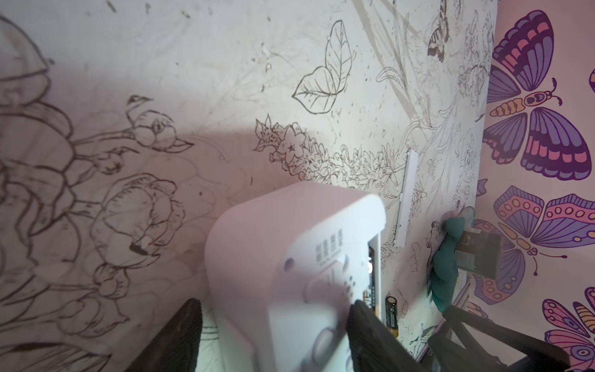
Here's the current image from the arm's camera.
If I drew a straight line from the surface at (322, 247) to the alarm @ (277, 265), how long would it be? 2.0cm
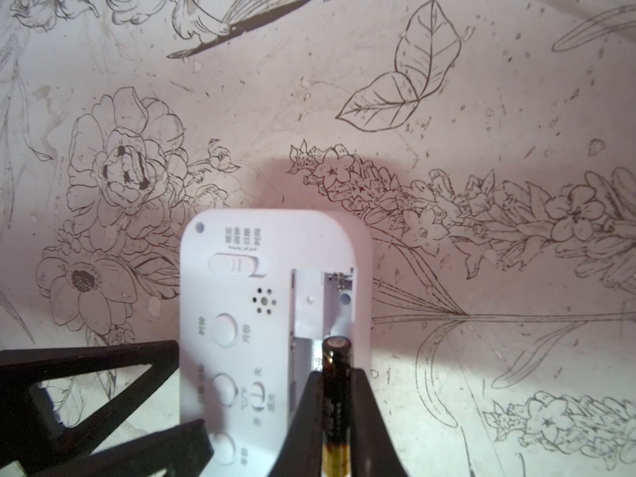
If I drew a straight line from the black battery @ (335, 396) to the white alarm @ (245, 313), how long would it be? 4.4cm
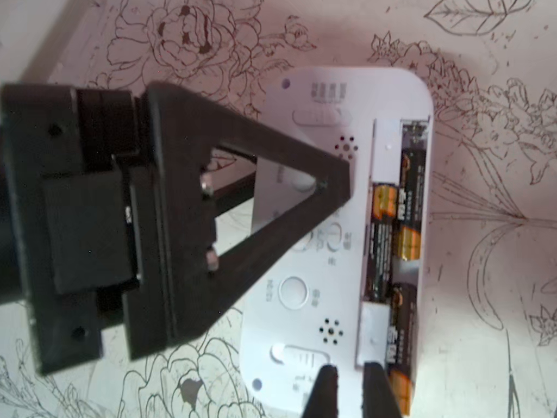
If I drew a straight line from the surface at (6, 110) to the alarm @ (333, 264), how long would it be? 10.9cm
